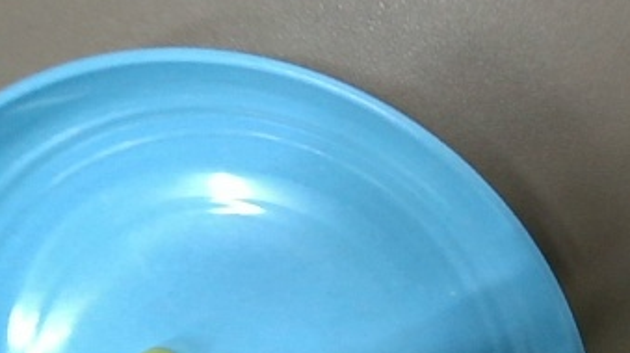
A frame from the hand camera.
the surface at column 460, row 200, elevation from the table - 1.9 cm.
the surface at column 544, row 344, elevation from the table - 1.7 cm.
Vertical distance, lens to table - 18.8 cm.
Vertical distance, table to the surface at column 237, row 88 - 1.8 cm.
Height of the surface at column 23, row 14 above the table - 0.0 cm.
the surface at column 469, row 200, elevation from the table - 2.0 cm.
